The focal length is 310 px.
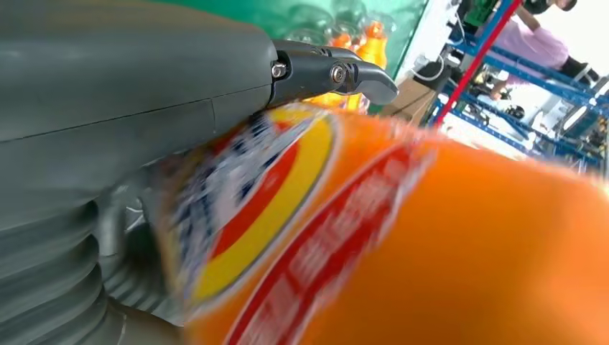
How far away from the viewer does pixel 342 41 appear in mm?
427

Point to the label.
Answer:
[245, 216]
